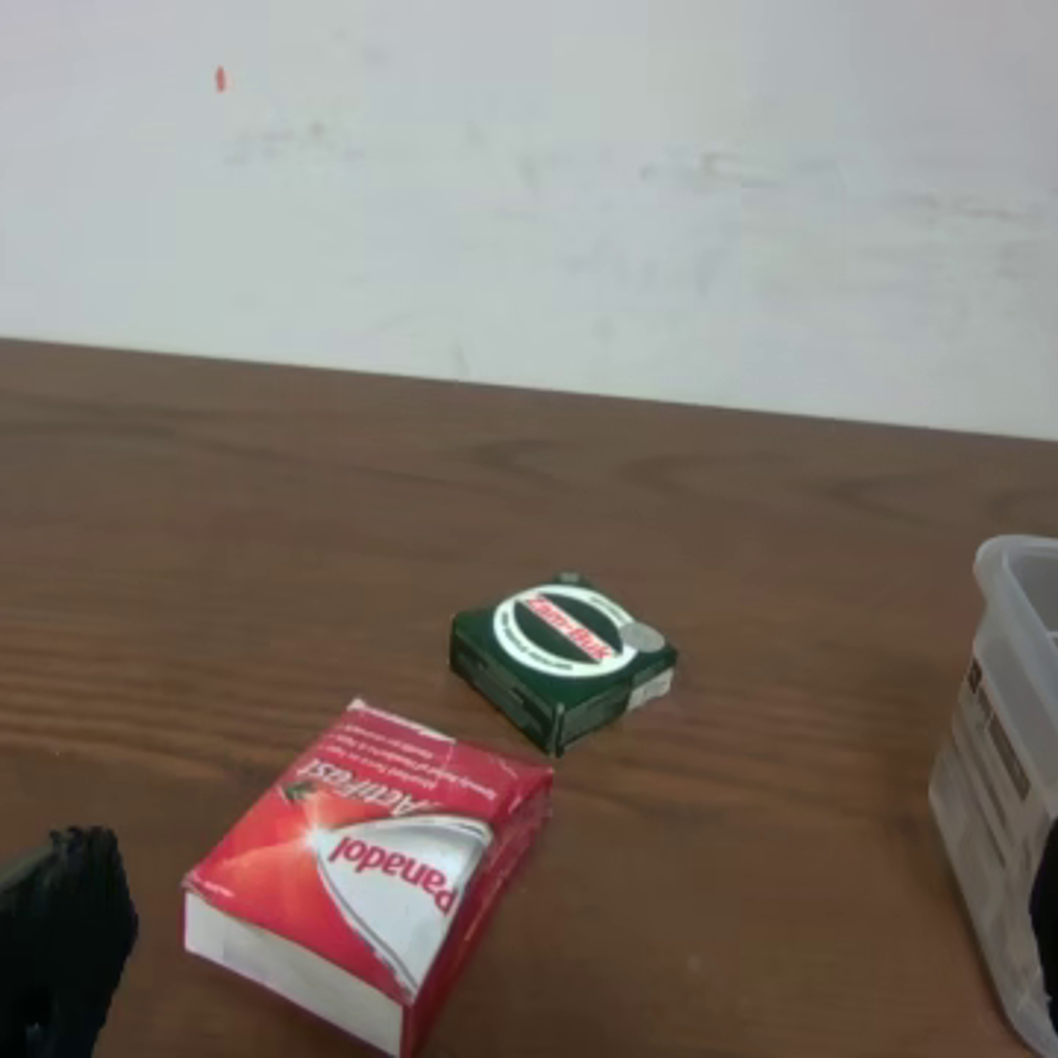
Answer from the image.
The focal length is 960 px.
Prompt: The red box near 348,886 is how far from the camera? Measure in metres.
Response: 0.25 m

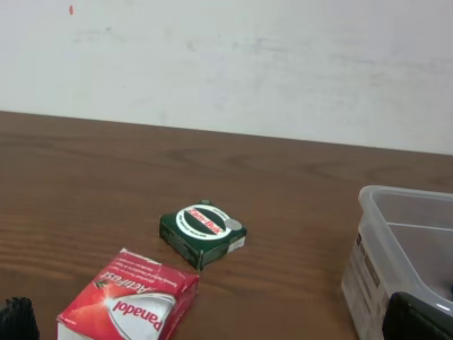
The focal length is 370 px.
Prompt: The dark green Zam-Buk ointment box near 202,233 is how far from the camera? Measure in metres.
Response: 0.35 m

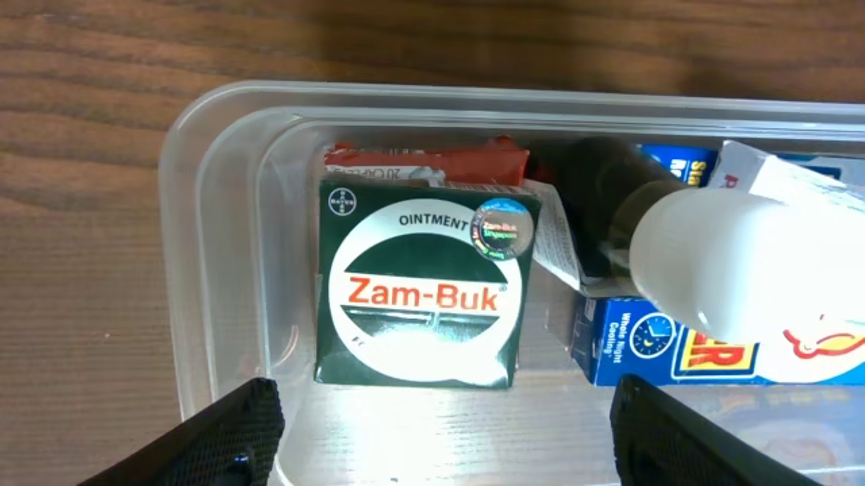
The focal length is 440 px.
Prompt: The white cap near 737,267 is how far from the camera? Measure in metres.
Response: 0.08 m

